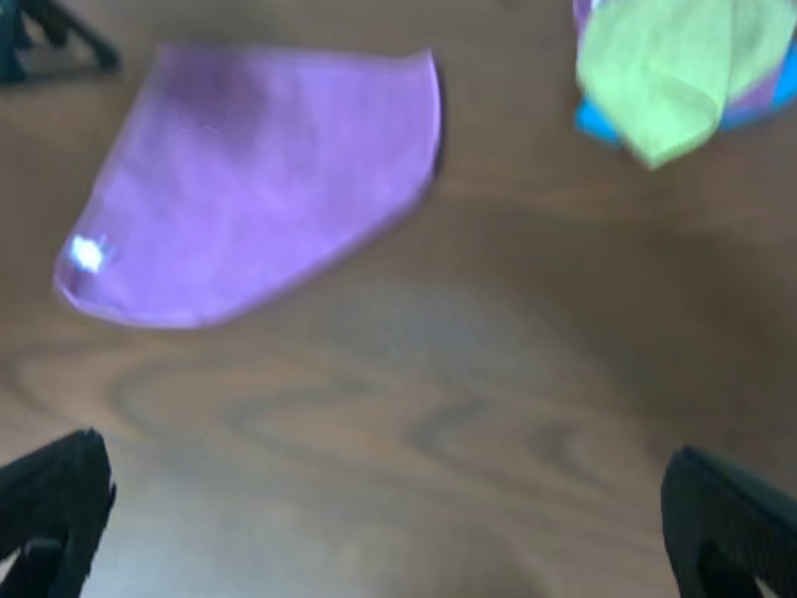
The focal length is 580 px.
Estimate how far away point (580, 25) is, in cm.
59.0
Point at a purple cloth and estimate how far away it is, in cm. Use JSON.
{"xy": [273, 158], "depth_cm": 53.1}
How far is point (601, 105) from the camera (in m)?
0.522
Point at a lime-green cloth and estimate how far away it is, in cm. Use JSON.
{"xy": [684, 39], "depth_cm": 49.9}
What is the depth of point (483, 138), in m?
0.537
